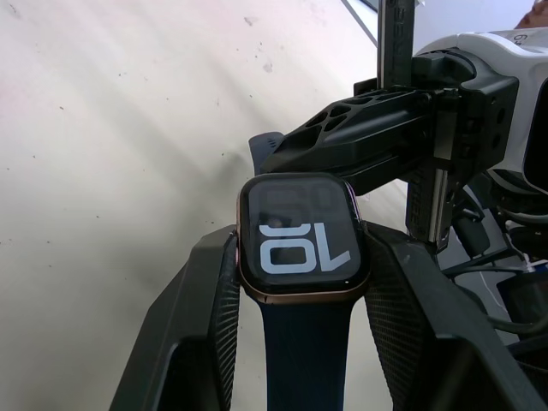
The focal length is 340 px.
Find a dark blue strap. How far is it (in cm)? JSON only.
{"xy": [300, 355], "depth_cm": 8.8}
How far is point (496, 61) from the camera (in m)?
0.130
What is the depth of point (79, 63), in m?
0.182
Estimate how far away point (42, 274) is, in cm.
12.8
